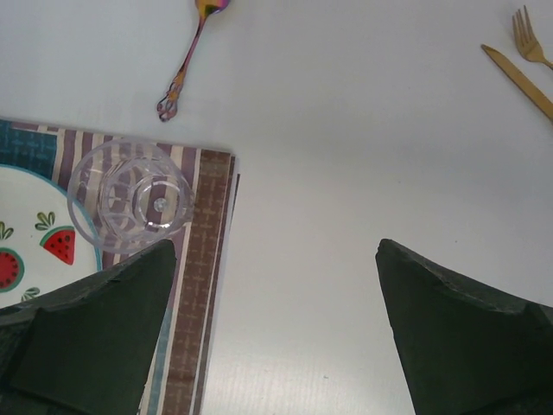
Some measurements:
The lateral offset of the fork @ (529,47) from the gripper fingertips is 269 mm to the right.
Aligning the TCP with the rainbow spoon requires a shift to the left.
From the lens, the fork @ (529,47) is about 356 mm away.
The placemat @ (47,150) is located 298 mm from the end effector's fingertips.
In this image, the depth of the rainbow spoon is roughly 337 mm.
